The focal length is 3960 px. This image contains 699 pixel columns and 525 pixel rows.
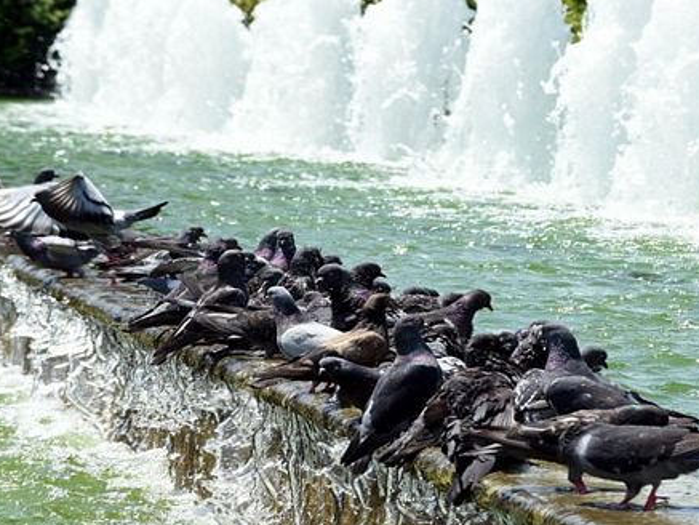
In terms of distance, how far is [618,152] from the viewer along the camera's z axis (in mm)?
31525

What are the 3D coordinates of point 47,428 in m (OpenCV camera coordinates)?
(-1.32, 0.72, 17.31)

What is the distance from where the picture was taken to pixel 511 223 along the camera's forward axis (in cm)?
2618

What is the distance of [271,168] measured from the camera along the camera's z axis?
34022mm

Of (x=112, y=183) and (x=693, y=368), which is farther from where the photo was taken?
(x=112, y=183)

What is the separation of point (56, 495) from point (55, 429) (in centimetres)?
240

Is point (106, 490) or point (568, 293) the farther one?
point (568, 293)

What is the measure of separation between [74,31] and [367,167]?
19.6 metres

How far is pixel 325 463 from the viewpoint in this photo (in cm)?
1288

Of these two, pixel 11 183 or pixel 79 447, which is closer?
pixel 79 447

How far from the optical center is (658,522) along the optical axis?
32.8ft

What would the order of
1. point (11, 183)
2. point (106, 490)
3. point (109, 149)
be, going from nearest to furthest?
1. point (106, 490)
2. point (11, 183)
3. point (109, 149)

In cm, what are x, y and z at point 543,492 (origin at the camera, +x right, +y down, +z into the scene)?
(51, 61, 1049)

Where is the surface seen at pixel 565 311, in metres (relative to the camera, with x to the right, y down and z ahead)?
(1.03, 0.23, 18.90)

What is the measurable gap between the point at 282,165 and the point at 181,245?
16.5m

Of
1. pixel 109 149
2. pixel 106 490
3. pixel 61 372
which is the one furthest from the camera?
pixel 109 149

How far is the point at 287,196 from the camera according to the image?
2914cm

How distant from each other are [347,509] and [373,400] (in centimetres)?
111

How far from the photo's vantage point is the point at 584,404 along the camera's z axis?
34.7 feet

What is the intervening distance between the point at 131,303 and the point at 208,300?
2318mm

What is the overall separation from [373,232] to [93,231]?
5.53 meters

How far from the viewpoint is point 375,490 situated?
40.0 feet

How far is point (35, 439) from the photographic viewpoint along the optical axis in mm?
16811
